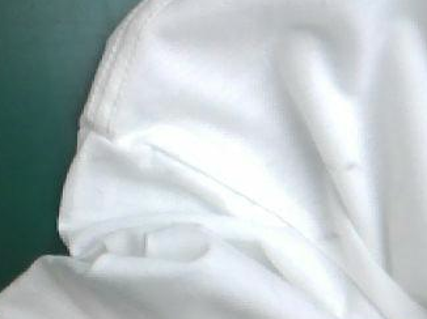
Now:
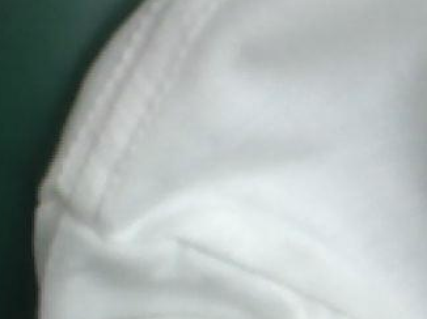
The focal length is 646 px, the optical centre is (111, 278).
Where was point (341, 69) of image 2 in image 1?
[237, 69]
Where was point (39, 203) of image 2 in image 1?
[79, 128]
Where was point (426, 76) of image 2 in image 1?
[283, 73]
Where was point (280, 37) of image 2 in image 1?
[203, 52]
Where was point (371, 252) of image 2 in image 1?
[263, 170]
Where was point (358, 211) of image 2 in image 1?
[253, 145]
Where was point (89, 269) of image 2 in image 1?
[106, 168]
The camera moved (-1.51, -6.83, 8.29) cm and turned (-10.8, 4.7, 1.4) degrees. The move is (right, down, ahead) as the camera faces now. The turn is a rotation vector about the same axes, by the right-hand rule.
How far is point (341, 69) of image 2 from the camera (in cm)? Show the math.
Match in image 1: (237, 69)
Lens distortion: small
Without the rotation = (237, 69) rotated by (10.8, -4.7, -1.4) degrees = (184, -75)
Parallax in x = 184 - 341 = -157 px
Pixels from centre = 184 - 111 = 73 px
Depth = (focal length · move right - pixels from centre · move ahead) / parallax = (646 · (-1.51) - 73 · 8.29) / (-157) = (-975.46 - 605.17) / (-157) = -1580.63 / (-157) = 10.1 cm
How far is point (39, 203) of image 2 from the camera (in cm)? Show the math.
Match in image 1: (79, 128)
Lens distortion: small
Without the rotation = (79, 128) rotated by (10.8, -4.7, -1.4) degrees = (16, -8)
Parallax in y = -8 - 203 = -211 px
Pixels from centre = -8 - 278 = -286 px
Depth = (focal length · move down - pixels from centre · move ahead) / parallax = (646 · (-6.83) - (-286) · 8.29) / (-211) = (-4412.18 - (-2370.94)) / (-211) = -2041.24 / (-211) = 9.7 cm
